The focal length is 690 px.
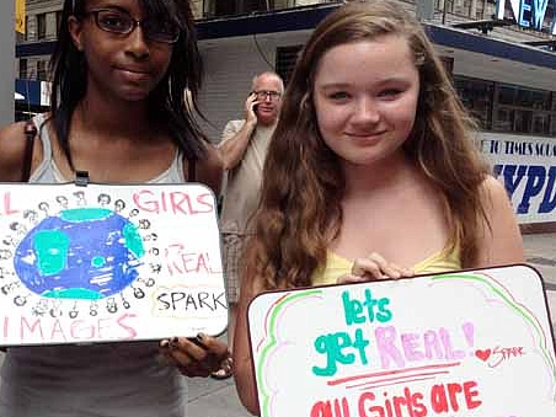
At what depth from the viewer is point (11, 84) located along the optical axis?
22.2 feet

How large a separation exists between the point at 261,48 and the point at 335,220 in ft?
36.1

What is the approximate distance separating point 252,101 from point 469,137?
2964 mm

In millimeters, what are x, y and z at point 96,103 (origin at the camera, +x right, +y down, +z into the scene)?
(-438, -253, 1645)

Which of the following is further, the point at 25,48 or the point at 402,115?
the point at 25,48

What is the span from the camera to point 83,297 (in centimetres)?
143

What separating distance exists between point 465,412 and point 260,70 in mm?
11345

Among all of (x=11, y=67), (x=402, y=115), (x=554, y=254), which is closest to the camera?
(x=402, y=115)

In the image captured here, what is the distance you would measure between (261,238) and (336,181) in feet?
0.71

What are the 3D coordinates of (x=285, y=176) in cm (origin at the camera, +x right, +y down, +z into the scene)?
(2, -8, 164)

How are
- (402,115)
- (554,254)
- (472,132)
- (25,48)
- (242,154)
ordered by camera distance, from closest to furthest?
(402,115), (472,132), (242,154), (554,254), (25,48)

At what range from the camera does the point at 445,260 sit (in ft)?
4.86

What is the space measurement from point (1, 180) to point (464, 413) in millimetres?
1162

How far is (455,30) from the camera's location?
10763mm

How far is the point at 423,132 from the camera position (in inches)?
62.0

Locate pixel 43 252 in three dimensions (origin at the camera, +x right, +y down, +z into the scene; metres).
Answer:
(-0.51, 0.10, 1.46)

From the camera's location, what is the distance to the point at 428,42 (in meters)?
1.55

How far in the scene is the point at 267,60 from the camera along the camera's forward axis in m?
12.1

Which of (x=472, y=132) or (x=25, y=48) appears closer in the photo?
(x=472, y=132)

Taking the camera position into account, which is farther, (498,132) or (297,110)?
(498,132)

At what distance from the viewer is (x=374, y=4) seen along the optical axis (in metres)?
1.54

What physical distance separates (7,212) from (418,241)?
895 mm

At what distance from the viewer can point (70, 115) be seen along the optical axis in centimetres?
168
